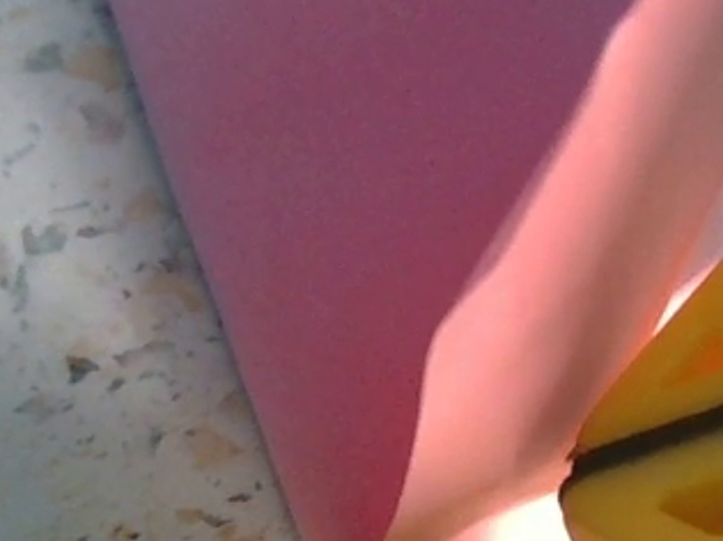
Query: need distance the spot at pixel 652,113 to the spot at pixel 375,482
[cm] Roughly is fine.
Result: around 5cm
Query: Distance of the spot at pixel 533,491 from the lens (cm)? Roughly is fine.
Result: around 9cm
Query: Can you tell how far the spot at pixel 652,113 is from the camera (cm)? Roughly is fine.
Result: around 9cm
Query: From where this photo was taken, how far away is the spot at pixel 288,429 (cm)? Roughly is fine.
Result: around 8cm
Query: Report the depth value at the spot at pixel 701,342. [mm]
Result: around 70mm
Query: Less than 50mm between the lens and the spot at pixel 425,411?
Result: no
